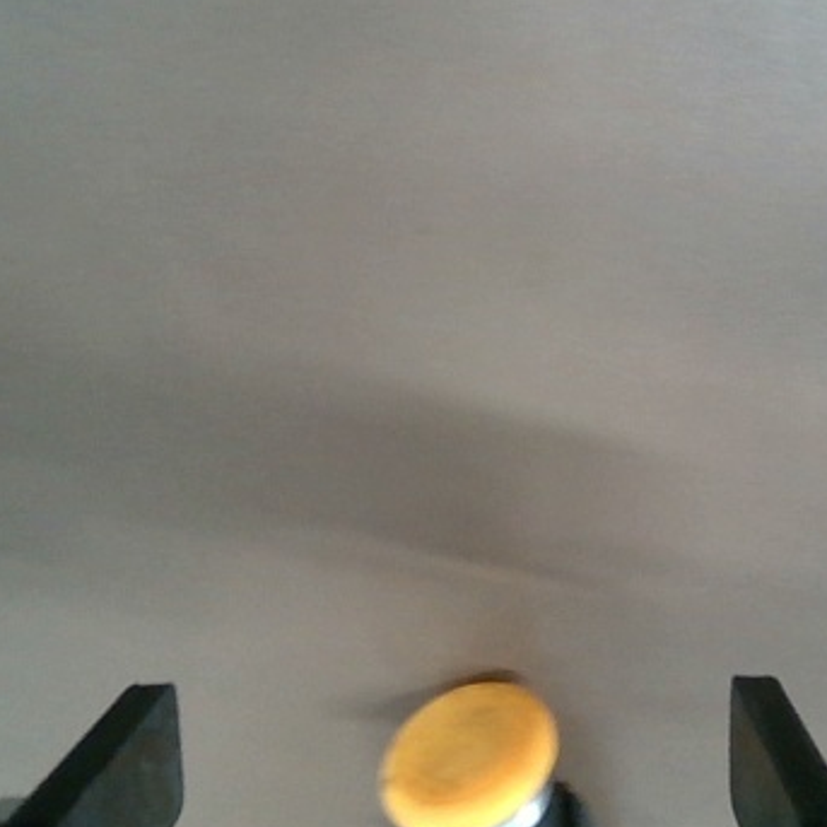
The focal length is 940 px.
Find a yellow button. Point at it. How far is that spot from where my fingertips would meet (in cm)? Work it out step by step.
Where the fingertips would meet: pixel (460, 701), depth ≈ 16.4 cm
Yellow button: pixel (476, 753), depth ≈ 20.0 cm
Ahead = object depth - fingertip depth = 20.0 - 16.4 = 3.6 cm
Right of the fingertips ≈ 0.1 cm
Down from the fingertips ≈ 2.5 cm
Straight-line distance = √(ahead² + right² + down²) = √(3.6² + 0.1² + 2.5²) = 4.4 cm
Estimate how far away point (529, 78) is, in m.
0.168
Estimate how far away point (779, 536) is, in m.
0.203
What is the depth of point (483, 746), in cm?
20.1
